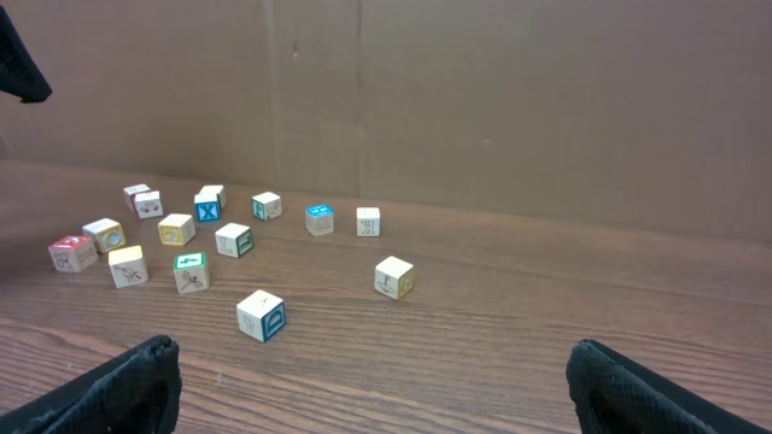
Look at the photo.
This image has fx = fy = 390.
Query: Are both of these false from the camera's view: 'the pale cube at (191, 267) is left of the gripper' and 'the gripper is right of the pale cube at (191, 267)'?
Result: no
Query: To centre the block at (261, 312) in a zoomed-in view, which direction should the image itself be dragged, right or left?
Result: right
Query: In image coordinates where x increases rightward, what sign, negative or positive, does the horizontal displacement from the block at (261, 312) to the white cube at (392, 270) have?
Result: positive
Query: After rotating the image a quarter turn to the left, would the white cube at (392, 270) sit above or below the pale cube at (191, 267)?
Result: above
